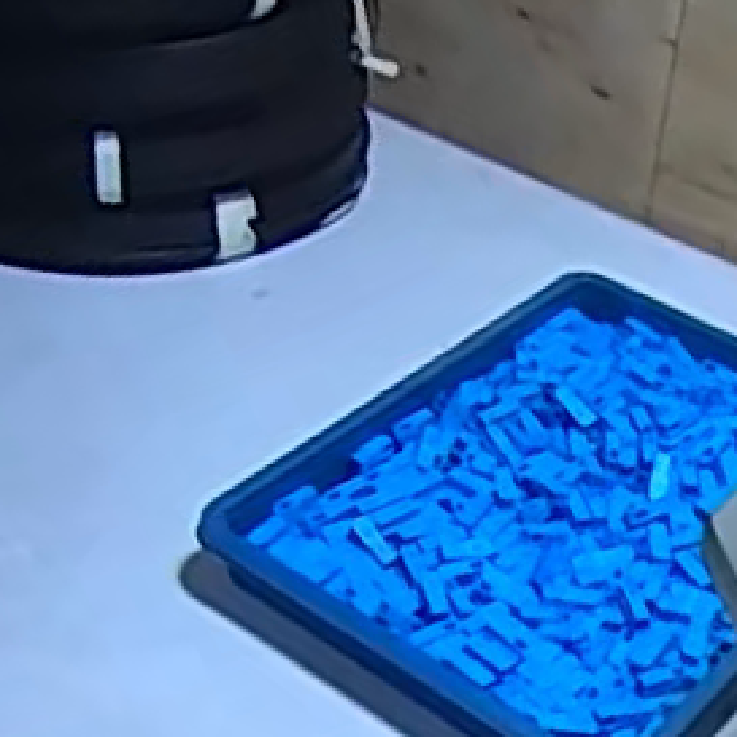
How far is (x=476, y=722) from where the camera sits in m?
0.660

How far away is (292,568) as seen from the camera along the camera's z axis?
0.712 m

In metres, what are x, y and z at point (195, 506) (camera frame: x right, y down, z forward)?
(-0.080, 0.064, 0.746)

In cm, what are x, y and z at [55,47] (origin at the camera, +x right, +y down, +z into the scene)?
(-16.3, -16.7, 84.9)

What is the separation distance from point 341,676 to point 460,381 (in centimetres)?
19.8

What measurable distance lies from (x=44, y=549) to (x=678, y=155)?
1.882ft

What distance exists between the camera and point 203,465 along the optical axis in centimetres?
76.5

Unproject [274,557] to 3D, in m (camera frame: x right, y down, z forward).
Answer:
(-0.042, 0.085, 0.717)

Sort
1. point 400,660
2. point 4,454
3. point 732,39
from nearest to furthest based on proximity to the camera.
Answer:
point 400,660 → point 4,454 → point 732,39

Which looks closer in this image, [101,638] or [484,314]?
[101,638]

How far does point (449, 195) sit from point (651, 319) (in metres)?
0.216

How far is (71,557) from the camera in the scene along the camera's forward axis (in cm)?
73.6

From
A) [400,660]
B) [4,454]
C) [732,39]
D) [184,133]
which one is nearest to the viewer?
[400,660]

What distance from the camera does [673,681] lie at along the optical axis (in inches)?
26.47

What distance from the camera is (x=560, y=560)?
74.0 centimetres

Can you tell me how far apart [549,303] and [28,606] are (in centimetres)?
33.0

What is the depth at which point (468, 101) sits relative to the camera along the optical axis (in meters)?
1.228

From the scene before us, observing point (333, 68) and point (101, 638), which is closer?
point (101, 638)

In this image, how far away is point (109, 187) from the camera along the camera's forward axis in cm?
91.0

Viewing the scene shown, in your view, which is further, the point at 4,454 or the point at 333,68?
the point at 333,68

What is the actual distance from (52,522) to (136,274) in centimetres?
23.0

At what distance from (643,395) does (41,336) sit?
323 mm

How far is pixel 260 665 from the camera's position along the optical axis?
2.275 ft
